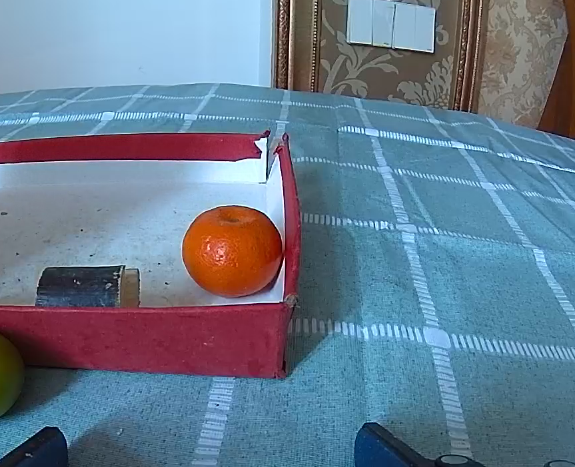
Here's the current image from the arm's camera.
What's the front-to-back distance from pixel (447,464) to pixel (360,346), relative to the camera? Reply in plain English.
Compared with pixel (447,464), pixel (360,346) is farther from the lens by 4 inches.
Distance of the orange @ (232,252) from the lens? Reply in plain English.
From where the picture was taken, the orange @ (232,252) is about 8 inches away.
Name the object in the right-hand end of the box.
It is an orange citrus fruit, like a mandarin.
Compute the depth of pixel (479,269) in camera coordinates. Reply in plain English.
The depth of pixel (479,269) is 11 inches.
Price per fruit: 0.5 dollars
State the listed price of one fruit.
One fruit is listed at 0.5 dollars.
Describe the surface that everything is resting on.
A blue-green checked cloth.
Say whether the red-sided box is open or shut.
The box is open at the top.
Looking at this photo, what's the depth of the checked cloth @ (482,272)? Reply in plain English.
The checked cloth @ (482,272) appears at a camera distance of 11 inches.
